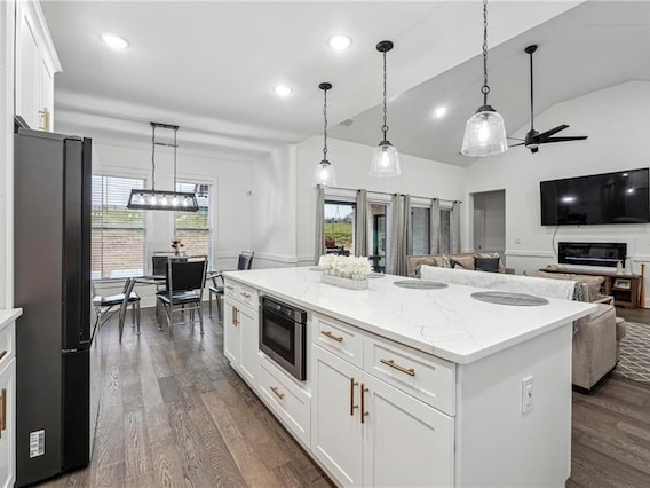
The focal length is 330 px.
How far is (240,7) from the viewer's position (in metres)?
2.26

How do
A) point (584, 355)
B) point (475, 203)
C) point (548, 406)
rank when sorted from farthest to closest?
point (475, 203)
point (584, 355)
point (548, 406)

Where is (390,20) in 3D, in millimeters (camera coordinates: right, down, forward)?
(466, -1575, 2344)

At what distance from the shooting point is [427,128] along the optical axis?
21.0 feet

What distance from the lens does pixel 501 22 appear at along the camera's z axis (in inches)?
90.7

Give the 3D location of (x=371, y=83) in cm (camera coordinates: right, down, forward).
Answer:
(47, -161, 334)

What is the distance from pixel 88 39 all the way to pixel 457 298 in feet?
10.8

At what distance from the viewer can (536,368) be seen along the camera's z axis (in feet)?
4.56

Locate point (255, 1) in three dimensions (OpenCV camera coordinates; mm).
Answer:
(-450, -1581, 2194)

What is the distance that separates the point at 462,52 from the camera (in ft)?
8.93

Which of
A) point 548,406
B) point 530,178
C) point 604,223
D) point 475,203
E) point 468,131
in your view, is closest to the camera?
point 548,406

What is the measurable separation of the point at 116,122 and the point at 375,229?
15.6ft

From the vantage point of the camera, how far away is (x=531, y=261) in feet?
23.4

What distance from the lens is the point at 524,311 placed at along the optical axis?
161cm

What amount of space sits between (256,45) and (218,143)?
122 inches

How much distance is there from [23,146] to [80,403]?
1367mm

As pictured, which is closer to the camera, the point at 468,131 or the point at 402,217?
the point at 468,131

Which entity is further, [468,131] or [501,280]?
[501,280]

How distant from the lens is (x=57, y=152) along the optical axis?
5.76ft

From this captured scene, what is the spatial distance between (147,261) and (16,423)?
15.0ft

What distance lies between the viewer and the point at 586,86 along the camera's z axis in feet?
19.4

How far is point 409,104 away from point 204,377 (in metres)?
4.93

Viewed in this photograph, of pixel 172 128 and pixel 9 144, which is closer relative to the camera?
pixel 9 144
